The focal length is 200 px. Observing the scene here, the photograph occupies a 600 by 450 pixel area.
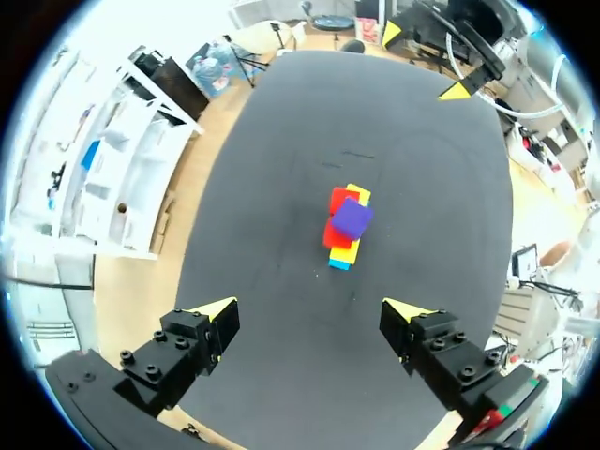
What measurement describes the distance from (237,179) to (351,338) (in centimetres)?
36.7

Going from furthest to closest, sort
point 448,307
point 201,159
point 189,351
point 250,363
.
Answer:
point 201,159, point 250,363, point 448,307, point 189,351

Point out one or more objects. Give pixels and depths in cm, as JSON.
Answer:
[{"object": "purple cube", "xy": [354, 218], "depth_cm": 18.9}]

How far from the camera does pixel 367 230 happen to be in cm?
31.5

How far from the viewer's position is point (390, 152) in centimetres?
33.0

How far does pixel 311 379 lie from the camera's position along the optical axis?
285 mm

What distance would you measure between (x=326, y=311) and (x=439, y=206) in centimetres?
27.0

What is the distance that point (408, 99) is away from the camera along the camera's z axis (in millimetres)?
341

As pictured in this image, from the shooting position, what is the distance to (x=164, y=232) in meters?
1.272

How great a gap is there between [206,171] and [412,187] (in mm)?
1423

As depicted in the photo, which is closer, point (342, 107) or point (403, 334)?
point (403, 334)

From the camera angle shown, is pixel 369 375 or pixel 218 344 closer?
pixel 218 344

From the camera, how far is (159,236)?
4.061ft

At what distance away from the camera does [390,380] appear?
0.259 m

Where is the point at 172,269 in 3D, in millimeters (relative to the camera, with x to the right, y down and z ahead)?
(-1034, 308, 1224)

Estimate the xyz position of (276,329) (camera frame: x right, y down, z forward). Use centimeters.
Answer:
(-5.8, 17.7, 31.4)

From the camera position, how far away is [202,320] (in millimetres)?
70

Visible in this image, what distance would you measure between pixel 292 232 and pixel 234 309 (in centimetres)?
24.0
